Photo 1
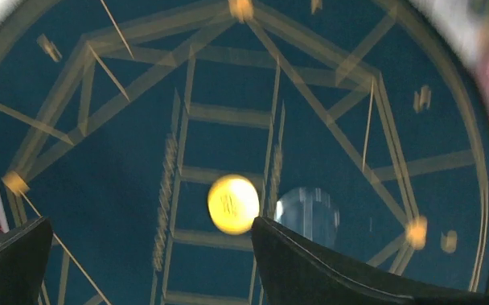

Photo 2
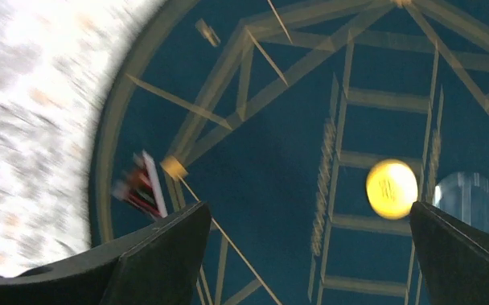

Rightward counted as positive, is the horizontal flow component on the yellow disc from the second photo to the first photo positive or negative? negative
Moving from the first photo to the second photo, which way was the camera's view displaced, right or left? left
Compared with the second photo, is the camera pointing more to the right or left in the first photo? right
